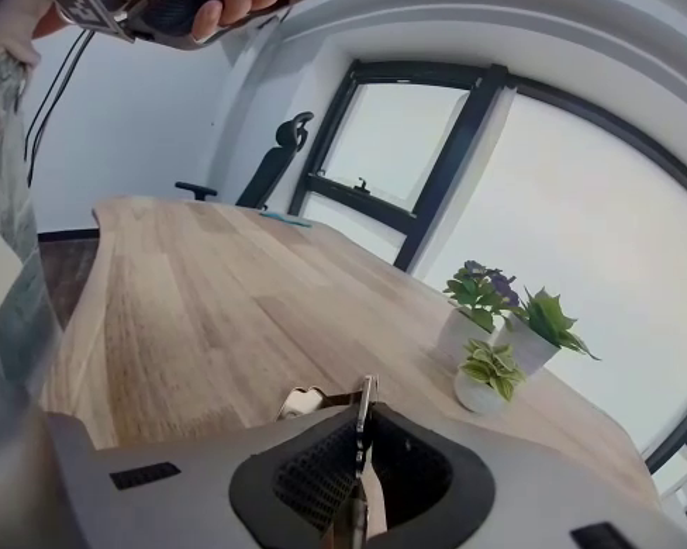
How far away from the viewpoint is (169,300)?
0.183 meters

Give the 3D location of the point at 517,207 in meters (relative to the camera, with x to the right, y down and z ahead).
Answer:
(0.728, -0.308, 0.727)

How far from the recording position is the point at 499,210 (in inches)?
30.67

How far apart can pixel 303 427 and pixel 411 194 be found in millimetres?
1096

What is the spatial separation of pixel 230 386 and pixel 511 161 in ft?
3.826

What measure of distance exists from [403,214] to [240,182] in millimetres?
1204

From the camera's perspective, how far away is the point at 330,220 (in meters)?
1.324

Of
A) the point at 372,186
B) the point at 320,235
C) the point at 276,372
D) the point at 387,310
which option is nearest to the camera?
the point at 276,372

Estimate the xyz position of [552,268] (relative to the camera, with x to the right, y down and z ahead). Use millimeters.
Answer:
(845, -52, 636)

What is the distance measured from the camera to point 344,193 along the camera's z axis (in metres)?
1.226

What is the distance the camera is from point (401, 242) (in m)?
1.025

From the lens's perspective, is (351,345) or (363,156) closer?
(351,345)

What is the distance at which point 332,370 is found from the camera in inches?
7.20

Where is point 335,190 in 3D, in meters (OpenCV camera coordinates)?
(-0.051, -0.508, 1.265)

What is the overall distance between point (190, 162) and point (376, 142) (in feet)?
4.586

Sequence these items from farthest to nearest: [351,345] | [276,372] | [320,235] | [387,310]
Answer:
[320,235] > [387,310] > [351,345] > [276,372]

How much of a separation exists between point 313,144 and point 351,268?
121.8 cm

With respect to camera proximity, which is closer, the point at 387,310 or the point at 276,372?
the point at 276,372

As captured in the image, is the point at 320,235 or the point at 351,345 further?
the point at 320,235

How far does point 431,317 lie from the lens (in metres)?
0.404

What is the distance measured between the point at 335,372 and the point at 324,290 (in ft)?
0.550

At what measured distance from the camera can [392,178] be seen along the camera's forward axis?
1069 millimetres

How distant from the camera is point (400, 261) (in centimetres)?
98.3
